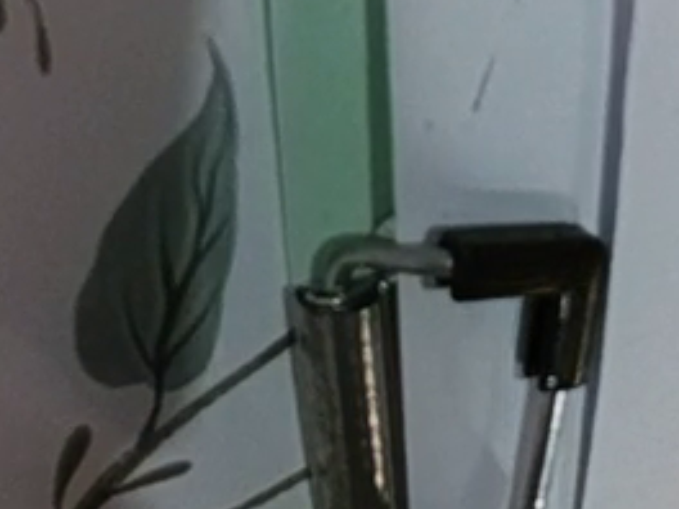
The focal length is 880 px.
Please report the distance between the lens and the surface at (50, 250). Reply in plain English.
Its depth is about 7.4 centimeters.

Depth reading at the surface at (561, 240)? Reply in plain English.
I'd say 7.9 centimeters.

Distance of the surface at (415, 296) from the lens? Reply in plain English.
8.4 centimeters from the camera.

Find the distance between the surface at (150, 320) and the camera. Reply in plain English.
It's about 8.0 centimeters away.

